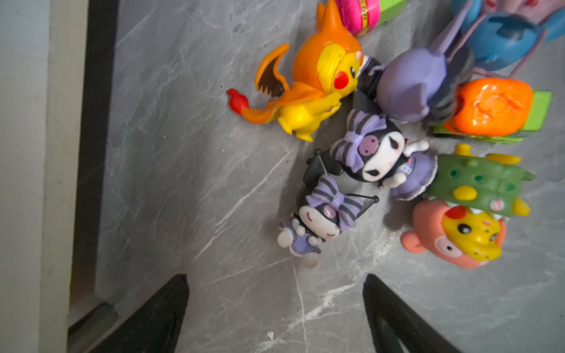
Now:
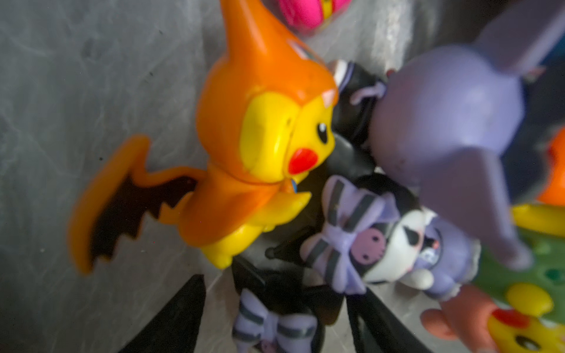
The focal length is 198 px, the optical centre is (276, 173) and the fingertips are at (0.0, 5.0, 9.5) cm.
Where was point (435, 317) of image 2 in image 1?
[409, 234]
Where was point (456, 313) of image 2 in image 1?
[424, 220]
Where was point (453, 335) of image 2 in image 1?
[422, 246]
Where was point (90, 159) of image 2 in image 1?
[215, 85]
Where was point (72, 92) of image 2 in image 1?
[220, 47]
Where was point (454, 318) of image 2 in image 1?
[421, 225]
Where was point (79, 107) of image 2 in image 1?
[221, 56]
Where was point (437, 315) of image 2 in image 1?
[413, 231]
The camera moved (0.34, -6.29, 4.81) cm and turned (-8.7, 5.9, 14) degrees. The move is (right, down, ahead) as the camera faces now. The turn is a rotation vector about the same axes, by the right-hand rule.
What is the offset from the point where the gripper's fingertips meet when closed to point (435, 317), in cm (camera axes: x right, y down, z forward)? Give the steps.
In image 1: (409, 234)
Lens distortion: small
Without the rotation = (409, 234) rotated by (8.7, -5.9, -14) degrees = (385, 171)
Shift in y = 171 - 317 = -146 px
Pixels from centre = 171 - 173 = -2 px
Depth = (focal length * move down - pixels from centre * move ahead) / shift = (198 * (-6.29) - (-2) * 4.81) / (-146) = (-1245.42 - (-9.62)) / (-146) = -1235.8 / (-146) = 8.5 cm
Right of the camera: about 6.8 cm
Down from the camera: about 5.8 cm
From the fingertips = (right, down, depth) - fingertips = (6.8, 5.8, 8.5) - (0.0, 5.0, 9.5) = (6.8, 0.8, -1.0) cm
If I closed now, would that point be between the fingertips? no
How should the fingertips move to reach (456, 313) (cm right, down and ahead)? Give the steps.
In image 1: (424, 220)
Lens distortion: small
Without the rotation = (424, 220) rotated by (8.7, -5.9, -14) degrees = (396, 156)
Shift in y = 156 - 313 = -157 px
Pixels from centre = 156 - 173 = -17 px
Depth = (focal length * move down - pixels from centre * move ahead) / shift = (198 * (-6.29) - (-17) * 4.81) / (-157) = (-1245.42 - (-81.77)) / (-157) = -1163.65 / (-157) = 7.4 cm
Right of the camera: about 6.8 cm
Down from the camera: about 5.0 cm
From the fingertips = (right, down, depth) - fingertips = (6.8, 5.0, 7.4) - (0.0, 5.0, 9.5) = (6.8, 0.0, -2.1) cm
If I closed now, would that point be between the fingertips? no
